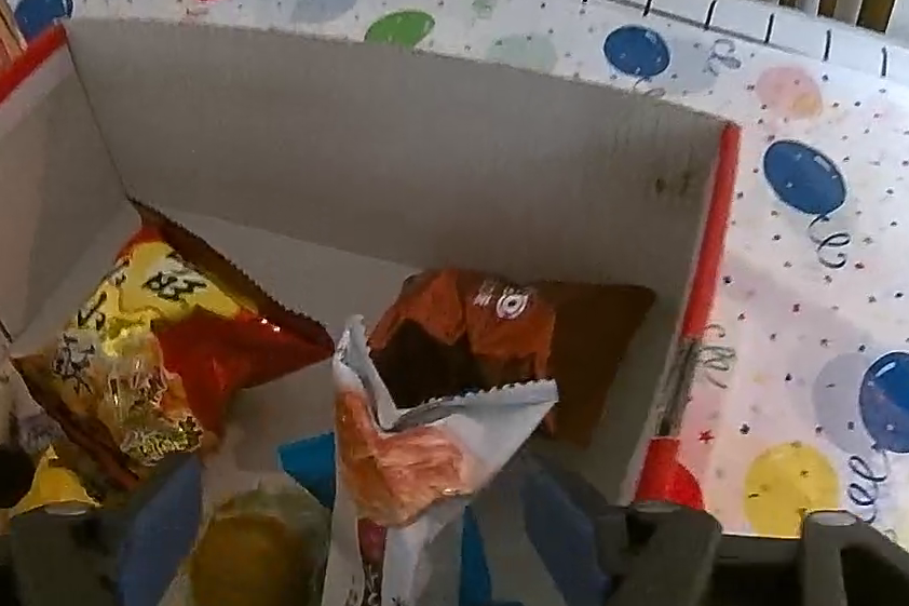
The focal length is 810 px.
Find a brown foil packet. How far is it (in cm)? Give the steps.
Position in the image: (458, 331)
Edges: (384, 315), (616, 368)
Apparent span = sqrt((616 - 384)**2 + (368 - 315)**2) = 238 px
Physical span ~ 8.1 cm
Depth = focal length * physical span / apparent span = 810 * 8.1 / 238 = 27.6 cm
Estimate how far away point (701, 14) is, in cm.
44.5
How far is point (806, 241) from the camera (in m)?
0.326
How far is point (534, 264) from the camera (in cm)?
30.6
